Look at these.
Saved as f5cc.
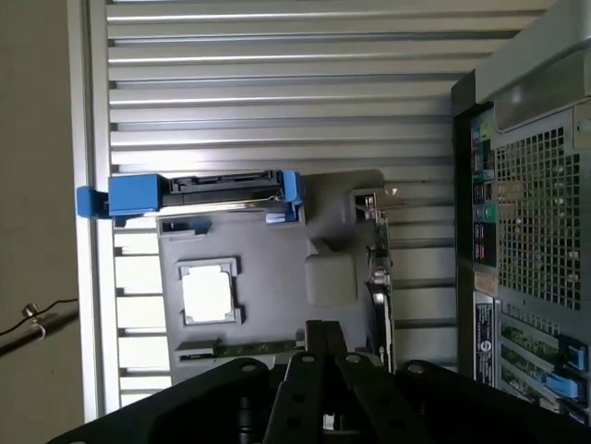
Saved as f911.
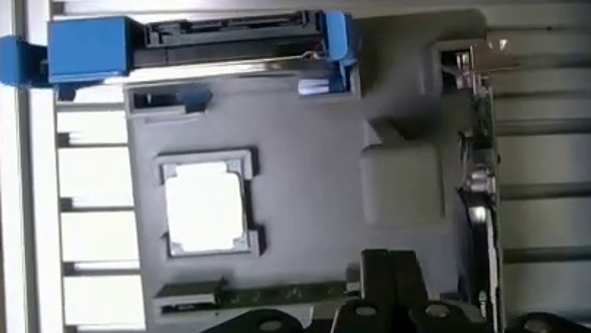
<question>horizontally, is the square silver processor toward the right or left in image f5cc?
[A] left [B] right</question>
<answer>[A]</answer>
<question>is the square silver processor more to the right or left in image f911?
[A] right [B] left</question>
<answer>[B]</answer>
